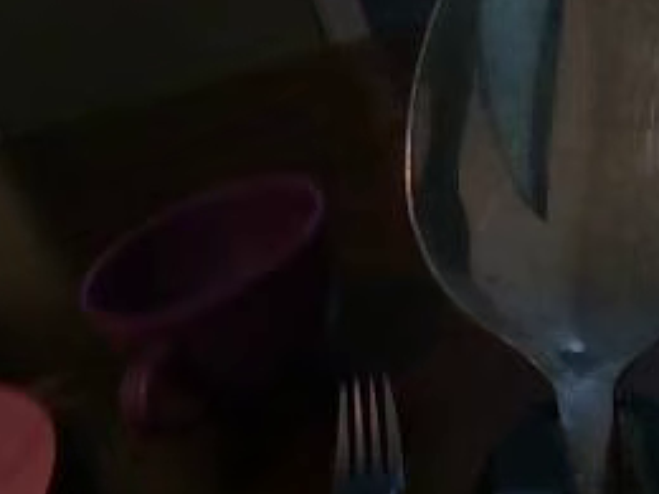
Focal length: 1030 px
1. What's the z-distance of point (79, 482) from the camera? Roughly is fine. Tell me briefly.
Its depth is about 37 cm.
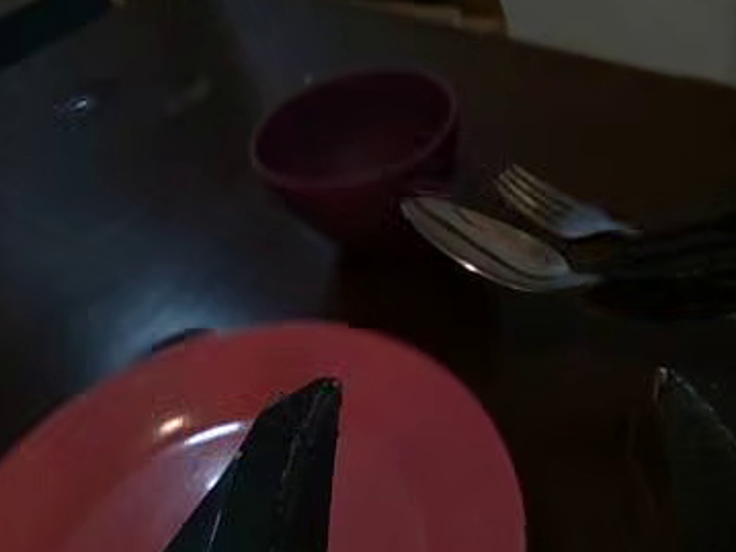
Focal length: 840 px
2. What's the z-distance of point (450, 208) from the camera? Roughly is fine. Tell me briefly.
Its depth is about 32 cm.
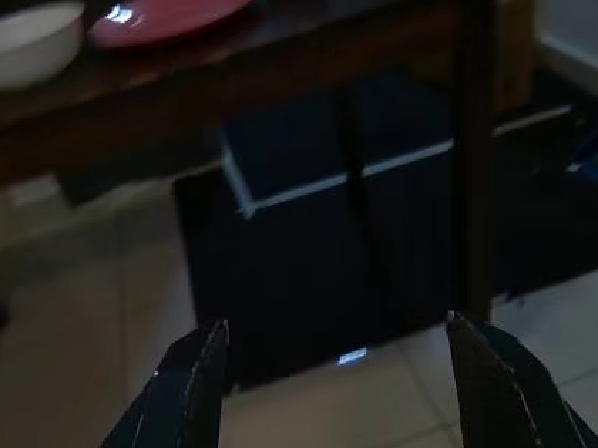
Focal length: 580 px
3. What's the z-distance of point (198, 374) from the camera? Roughly is fine. Tell me briefly.
Its depth is about 8 cm.
